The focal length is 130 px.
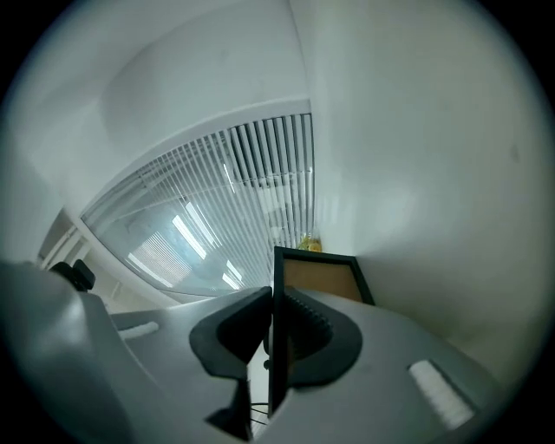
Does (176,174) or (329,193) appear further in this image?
(176,174)

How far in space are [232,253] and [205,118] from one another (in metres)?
0.571

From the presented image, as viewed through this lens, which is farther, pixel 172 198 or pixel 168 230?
pixel 168 230

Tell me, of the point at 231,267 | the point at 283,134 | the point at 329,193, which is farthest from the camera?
the point at 231,267

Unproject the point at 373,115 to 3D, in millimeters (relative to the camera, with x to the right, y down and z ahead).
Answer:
(83, -91, 80)

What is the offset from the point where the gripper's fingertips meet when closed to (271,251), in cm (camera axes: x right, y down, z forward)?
(-2.0, 9.6, 51.2)

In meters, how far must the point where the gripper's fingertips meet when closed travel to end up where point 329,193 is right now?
0.216

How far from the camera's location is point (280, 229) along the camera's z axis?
526 millimetres

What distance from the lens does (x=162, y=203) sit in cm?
43.6

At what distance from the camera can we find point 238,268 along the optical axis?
72.3 cm

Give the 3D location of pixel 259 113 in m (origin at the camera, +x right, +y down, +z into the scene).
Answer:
(-0.041, -0.249, 0.253)

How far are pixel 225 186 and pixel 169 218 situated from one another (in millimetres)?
336

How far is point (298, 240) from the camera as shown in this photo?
571mm

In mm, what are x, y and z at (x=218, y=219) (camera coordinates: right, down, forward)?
(-236, -1, 494)

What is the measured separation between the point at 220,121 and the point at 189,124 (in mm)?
87

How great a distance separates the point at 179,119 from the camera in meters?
0.238

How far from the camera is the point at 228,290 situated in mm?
961

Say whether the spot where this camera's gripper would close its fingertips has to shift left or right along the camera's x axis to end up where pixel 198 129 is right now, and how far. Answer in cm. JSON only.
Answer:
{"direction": "left", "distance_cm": 19.9}

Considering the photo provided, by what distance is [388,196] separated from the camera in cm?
8.7

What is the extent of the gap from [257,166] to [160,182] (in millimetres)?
370

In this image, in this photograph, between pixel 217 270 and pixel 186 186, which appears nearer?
pixel 186 186

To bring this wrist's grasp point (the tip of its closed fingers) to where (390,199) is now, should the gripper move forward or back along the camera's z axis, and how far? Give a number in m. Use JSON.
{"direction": "back", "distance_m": 0.022}

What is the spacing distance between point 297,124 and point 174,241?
2.437 feet

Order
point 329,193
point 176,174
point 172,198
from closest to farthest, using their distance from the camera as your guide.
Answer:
point 329,193
point 176,174
point 172,198

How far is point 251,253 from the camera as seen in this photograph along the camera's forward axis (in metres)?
0.630

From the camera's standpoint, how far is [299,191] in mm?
414

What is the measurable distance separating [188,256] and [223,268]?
0.705 feet
